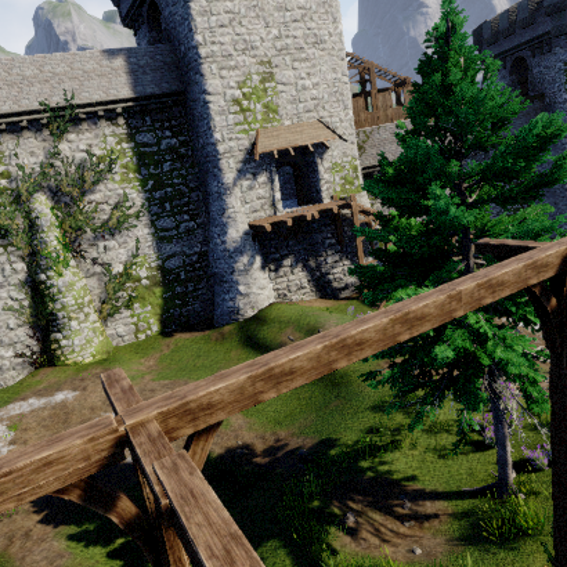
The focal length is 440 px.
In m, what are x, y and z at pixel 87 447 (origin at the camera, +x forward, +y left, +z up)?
(3.44, 1.60, -1.33)

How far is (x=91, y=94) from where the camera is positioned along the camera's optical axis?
22102 mm

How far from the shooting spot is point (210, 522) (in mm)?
2467

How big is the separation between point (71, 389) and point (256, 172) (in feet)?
50.0

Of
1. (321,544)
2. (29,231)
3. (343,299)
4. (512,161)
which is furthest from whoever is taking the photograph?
(343,299)

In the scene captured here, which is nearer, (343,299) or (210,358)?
(210,358)

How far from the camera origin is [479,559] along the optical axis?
9582 mm

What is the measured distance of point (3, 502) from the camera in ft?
10.3

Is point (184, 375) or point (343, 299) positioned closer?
point (184, 375)

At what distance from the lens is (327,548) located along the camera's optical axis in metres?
10.0

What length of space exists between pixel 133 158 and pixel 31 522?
60.9 feet

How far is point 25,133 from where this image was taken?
21.0 meters

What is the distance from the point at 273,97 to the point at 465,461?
20350mm

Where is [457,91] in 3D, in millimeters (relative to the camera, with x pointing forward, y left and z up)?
(8487, -3078, 3488)

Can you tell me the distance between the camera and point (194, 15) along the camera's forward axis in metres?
22.0

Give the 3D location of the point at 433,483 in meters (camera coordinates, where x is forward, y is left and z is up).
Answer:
(12.53, -3.86, -5.28)

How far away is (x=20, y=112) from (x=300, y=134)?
49.7 feet

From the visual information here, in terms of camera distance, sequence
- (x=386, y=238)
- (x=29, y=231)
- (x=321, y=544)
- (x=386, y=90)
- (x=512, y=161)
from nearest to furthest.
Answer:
(x=512, y=161), (x=386, y=238), (x=321, y=544), (x=29, y=231), (x=386, y=90)

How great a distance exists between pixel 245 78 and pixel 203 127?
11.6ft

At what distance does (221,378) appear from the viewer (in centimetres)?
411

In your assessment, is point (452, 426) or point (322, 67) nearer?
point (452, 426)

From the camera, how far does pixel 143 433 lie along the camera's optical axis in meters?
3.46

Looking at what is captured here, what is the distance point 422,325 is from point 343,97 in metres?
25.5
